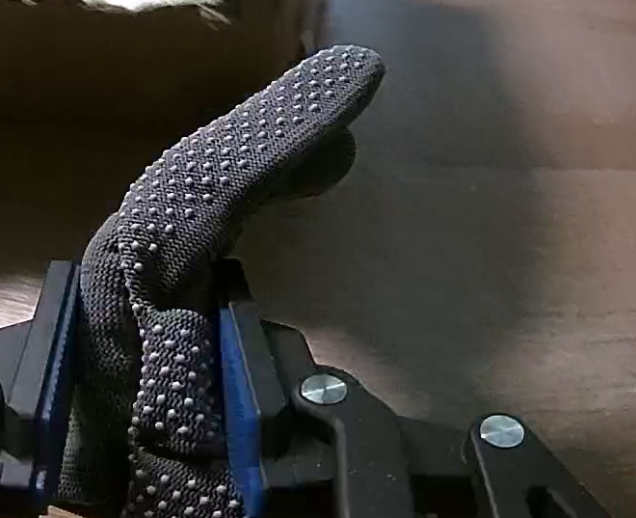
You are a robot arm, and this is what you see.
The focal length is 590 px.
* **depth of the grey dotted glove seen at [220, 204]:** 0.108 m
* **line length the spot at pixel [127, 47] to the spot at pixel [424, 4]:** 0.147 m
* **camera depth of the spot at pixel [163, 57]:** 0.169 m
